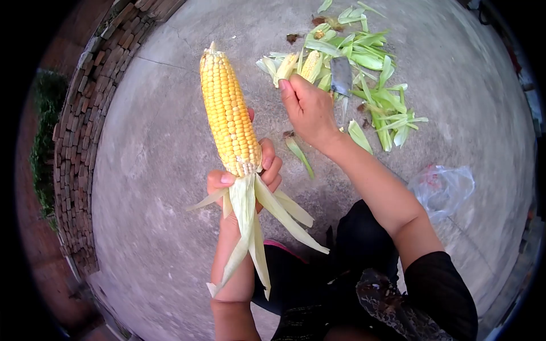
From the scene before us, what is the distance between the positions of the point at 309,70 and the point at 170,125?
678 mm

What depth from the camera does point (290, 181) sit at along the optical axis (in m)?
0.643

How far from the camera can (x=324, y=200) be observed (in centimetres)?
64.5

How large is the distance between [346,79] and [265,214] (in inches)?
24.73

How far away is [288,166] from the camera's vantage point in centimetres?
64.1

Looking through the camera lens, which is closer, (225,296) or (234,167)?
(234,167)

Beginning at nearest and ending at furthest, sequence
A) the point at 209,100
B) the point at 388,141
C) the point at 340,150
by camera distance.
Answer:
the point at 209,100 < the point at 340,150 < the point at 388,141

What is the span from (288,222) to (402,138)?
645mm

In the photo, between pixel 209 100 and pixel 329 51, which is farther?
pixel 329 51

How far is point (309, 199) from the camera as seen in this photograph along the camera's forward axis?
25.42 inches

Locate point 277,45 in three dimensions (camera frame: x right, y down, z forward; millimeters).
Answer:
(-24, -591, 617)

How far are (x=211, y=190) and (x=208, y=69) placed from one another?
0.148m

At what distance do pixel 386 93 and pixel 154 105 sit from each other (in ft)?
3.626

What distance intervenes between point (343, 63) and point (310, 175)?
49.6cm

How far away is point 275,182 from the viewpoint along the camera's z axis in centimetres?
22.8

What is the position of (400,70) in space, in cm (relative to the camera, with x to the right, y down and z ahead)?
(56.9, -51.9, 57.9)

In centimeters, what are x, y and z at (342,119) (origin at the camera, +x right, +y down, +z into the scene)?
(22.4, -21.8, 60.8)

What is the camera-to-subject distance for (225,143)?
7.41 inches

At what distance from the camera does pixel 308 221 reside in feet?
0.988

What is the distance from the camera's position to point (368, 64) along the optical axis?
0.578 m

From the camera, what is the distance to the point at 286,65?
1.878ft

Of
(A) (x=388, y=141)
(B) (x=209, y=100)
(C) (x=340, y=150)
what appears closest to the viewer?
(B) (x=209, y=100)
